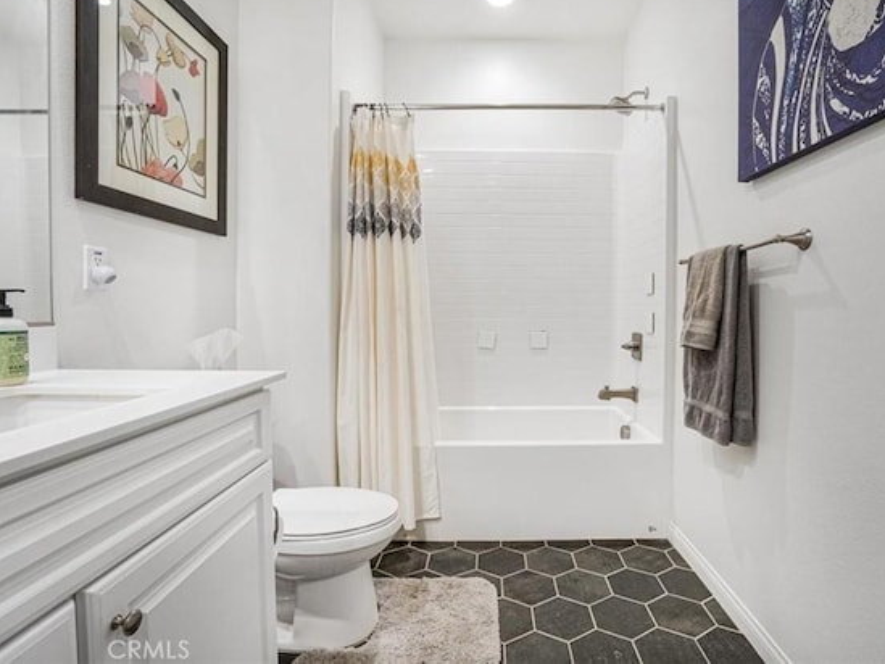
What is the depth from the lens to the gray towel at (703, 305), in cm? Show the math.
Edges: (708, 249), (701, 351)
Physical size parallel to the image plane: about 32.7 cm
Size in pixels = sqrt((708 - 701)^2 + (351 - 249)^2) = 102 px
Focal length: about 480 px
Distance = focal length * physical size / size in pixels = 480 * 32.7 / 102 = 153.9 cm
